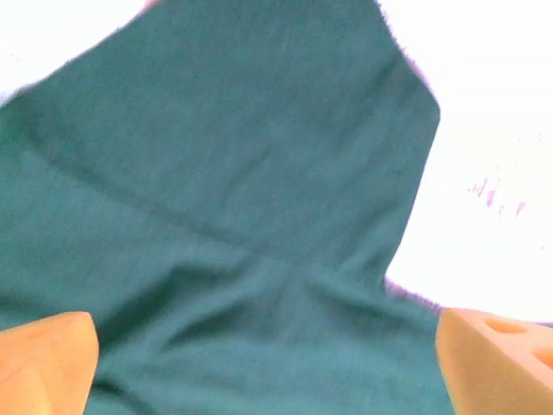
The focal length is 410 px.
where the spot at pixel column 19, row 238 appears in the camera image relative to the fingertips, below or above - above
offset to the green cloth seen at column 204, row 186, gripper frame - 32 millimeters left, then 32 millimeters down, then 134 millimeters forward
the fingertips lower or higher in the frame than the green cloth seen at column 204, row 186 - lower
